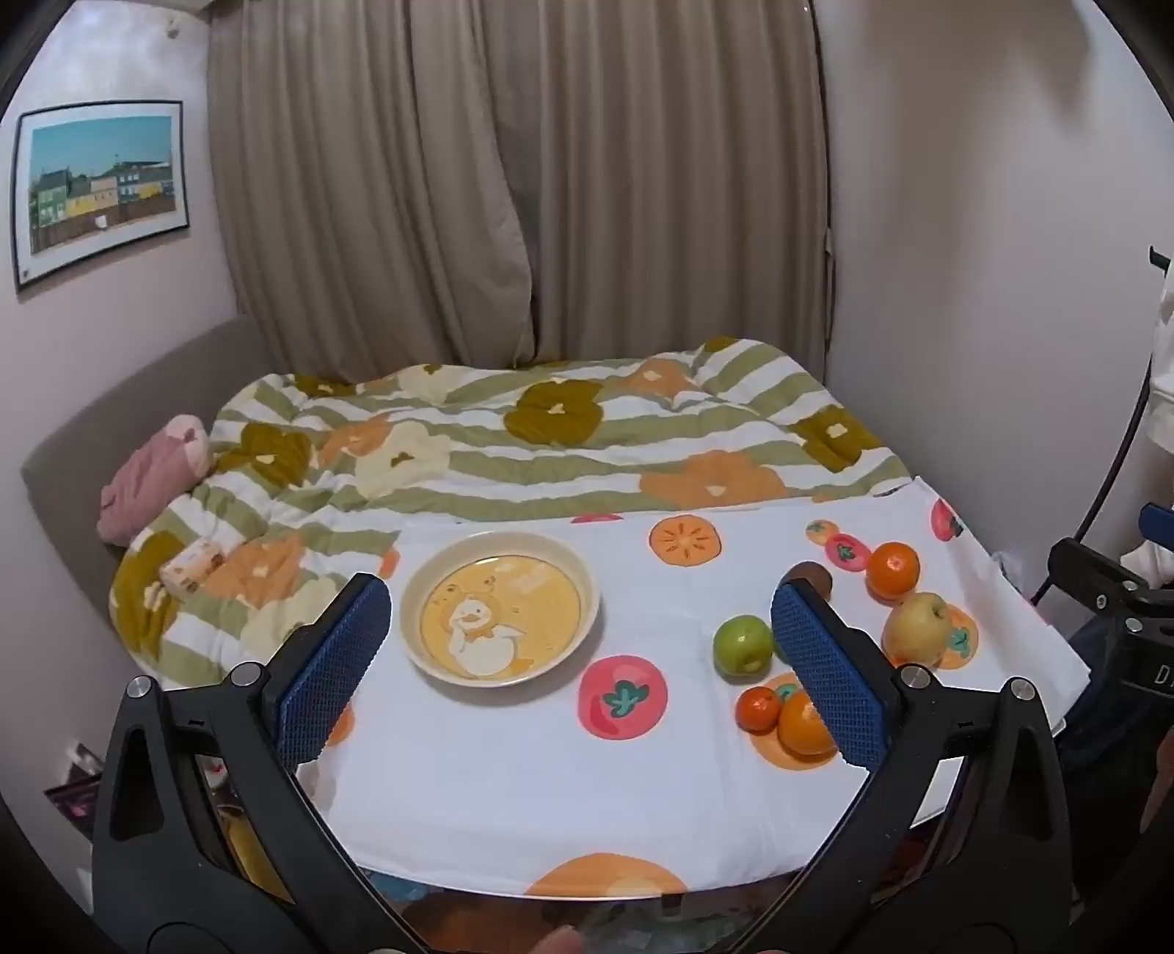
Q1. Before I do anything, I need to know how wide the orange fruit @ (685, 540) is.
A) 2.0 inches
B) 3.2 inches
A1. B

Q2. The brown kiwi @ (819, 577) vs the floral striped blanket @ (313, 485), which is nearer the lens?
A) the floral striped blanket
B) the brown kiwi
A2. B

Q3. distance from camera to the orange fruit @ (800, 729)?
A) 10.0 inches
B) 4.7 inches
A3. A

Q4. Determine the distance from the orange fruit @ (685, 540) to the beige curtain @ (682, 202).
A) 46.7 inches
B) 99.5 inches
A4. A

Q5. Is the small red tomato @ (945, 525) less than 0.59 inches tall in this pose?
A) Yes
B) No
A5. B

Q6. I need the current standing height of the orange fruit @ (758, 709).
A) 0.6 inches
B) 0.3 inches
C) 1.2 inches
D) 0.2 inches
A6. C

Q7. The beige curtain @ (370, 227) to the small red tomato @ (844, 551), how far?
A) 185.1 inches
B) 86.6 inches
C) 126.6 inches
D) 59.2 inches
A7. D

